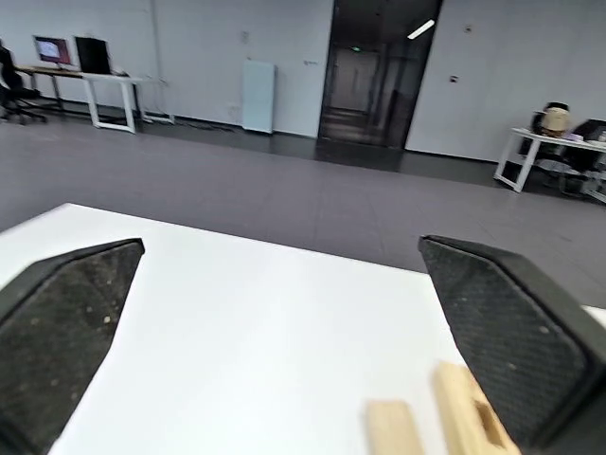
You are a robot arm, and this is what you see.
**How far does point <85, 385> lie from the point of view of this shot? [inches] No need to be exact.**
3 in

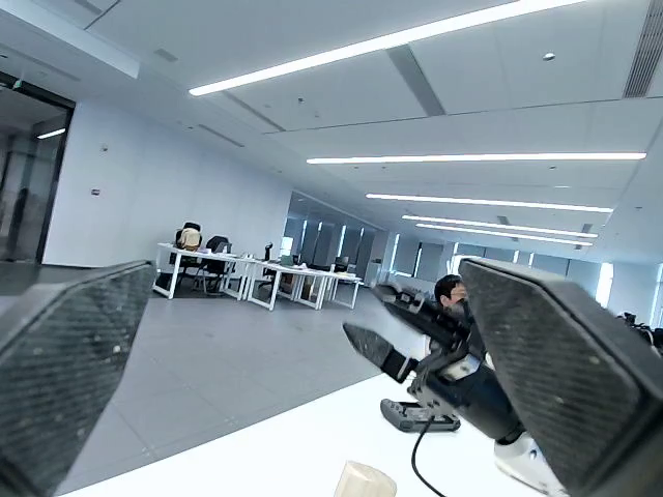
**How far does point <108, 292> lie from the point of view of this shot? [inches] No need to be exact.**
3 in

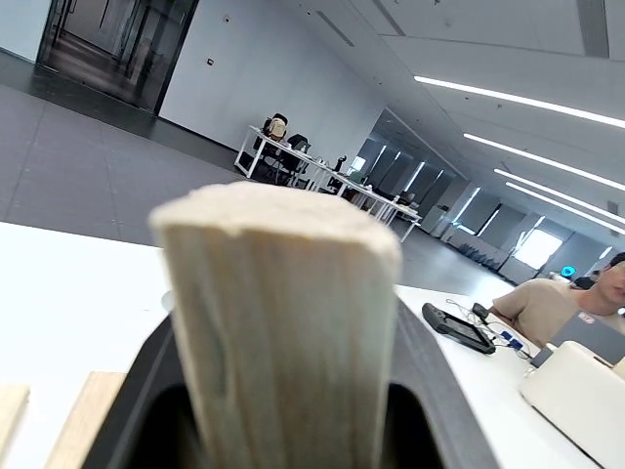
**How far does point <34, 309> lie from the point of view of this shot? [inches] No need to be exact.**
11 in

